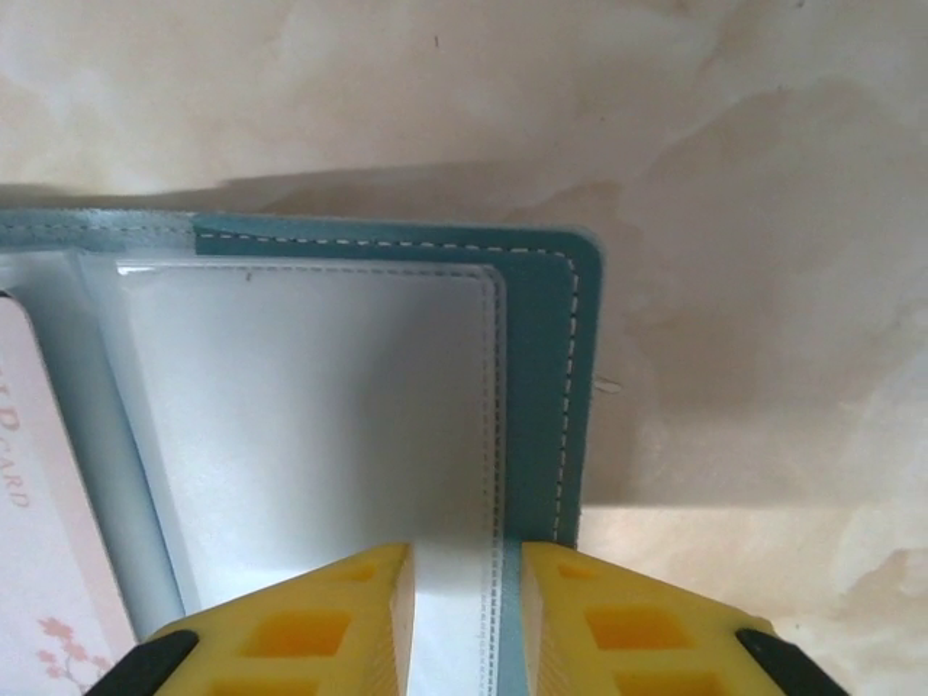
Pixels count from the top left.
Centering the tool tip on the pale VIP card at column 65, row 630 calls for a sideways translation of 76 millimetres to the left.
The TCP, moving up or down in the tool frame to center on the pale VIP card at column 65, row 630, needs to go 22 millimetres down.
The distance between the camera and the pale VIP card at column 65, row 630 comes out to 107 millimetres.
